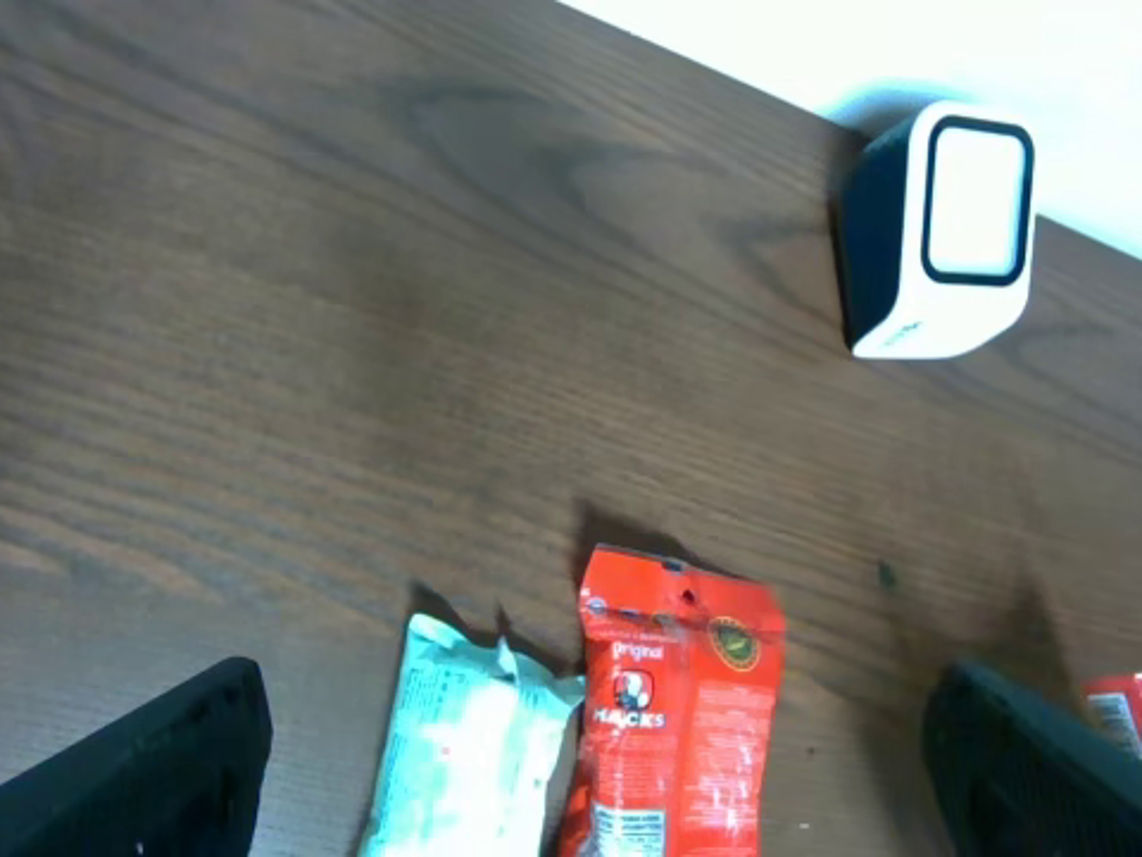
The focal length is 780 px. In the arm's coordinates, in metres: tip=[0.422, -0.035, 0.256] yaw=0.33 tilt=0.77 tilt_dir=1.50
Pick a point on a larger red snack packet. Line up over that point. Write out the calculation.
Larger red snack packet: at (684, 622)
Spot straight below the gripper: (373, 642)
Error right in the picture ≈ 0.134 m
Error up in the picture ≈ 0.010 m
Picture right, in the arm's axes = (cos(yaw), sin(yaw)) = (cos(0.33), sin(0.33)) = (0.946, 0.324)
Picture up, in the arm's axes = (-sin(yaw), cos(yaw)) = (-0.324, 0.946)
Move = error right * picture right + error up * picture up = 0.134 * (0.946, 0.324) + 0.010 * (-0.324, 0.946) = (0.124, 0.053) m
Goal = tip + move = (0.422, -0.035) + (0.124, 0.053) = (0.546, 0.018) m
Distance to move = sqrt(0.124^2 + 0.053^2) = 0.135 m
Lined up to begin with (within 0.02 m)? 0.135 >= 0.02, so no
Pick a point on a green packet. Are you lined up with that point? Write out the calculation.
Green packet: at (481, 701)
Spot straight below the gripper: (373, 642)
Error right in the picture ≈ 0.042 m
Error up in the picture ≈ -0.022 m
Picture right, in the arm's axes = (cos(yaw), sin(yaw)) = (cos(0.33), sin(0.33)) = (0.946, 0.324)
Picture up, in the arm's axes = (-sin(yaw), cos(yaw)) = (-0.324, 0.946)
Move = error right * picture right + error up * picture up = 0.042 * (0.946, 0.324) + (-0.022) * (-0.324, 0.946) = (0.047, -0.007) m
Goal = tip + move = (0.422, -0.035) + (0.047, -0.007) = (0.469, -0.042) m
Distance to move = sqrt(0.047^2 + (-0.007)^2) = 0.048 m
Lined up (within 0.02 m)? 0.048 >= 0.02, so no
